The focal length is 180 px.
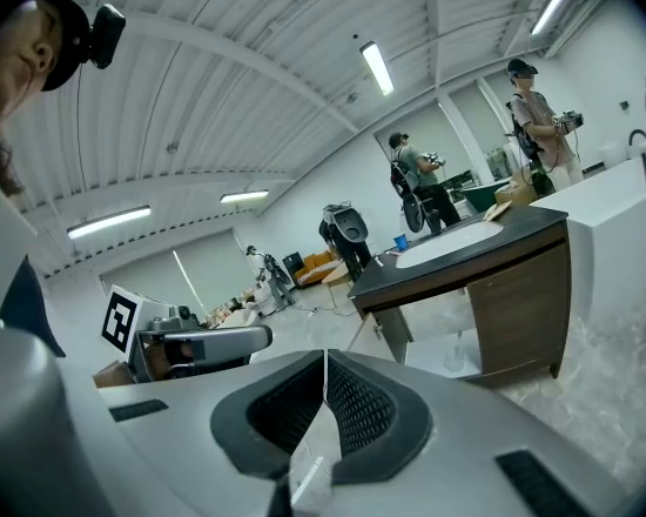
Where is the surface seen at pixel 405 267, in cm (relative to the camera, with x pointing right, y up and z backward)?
(31.2, -3.2, -63.3)

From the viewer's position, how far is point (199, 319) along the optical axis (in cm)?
346.6

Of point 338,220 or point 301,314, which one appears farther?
point 301,314

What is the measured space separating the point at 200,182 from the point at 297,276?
334.5cm

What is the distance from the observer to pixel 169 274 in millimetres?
3262

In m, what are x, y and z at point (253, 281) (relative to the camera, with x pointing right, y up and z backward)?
(-1.997, -0.649, -4.862)

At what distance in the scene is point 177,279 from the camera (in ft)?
11.059

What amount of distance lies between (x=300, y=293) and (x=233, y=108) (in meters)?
4.028

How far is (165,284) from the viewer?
3117mm

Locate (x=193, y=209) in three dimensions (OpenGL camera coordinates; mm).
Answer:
(-2785, 1060, -3277)

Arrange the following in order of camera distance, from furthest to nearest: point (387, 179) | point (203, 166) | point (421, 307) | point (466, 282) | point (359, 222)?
point (387, 179), point (203, 166), point (359, 222), point (421, 307), point (466, 282)

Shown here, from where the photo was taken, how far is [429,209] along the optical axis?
2.623ft

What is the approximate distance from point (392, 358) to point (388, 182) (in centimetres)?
377.4

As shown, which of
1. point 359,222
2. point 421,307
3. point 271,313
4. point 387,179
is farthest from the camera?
point 271,313

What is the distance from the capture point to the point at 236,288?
443.0 cm

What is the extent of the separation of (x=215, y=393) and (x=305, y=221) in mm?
4876

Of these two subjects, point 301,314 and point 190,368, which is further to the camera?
point 301,314

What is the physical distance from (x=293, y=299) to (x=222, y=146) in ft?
11.316

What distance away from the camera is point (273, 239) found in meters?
5.472

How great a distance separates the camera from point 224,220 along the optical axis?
4558 millimetres

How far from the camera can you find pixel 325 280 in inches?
103.55

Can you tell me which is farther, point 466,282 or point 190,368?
point 466,282

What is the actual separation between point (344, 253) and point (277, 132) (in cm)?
226.3
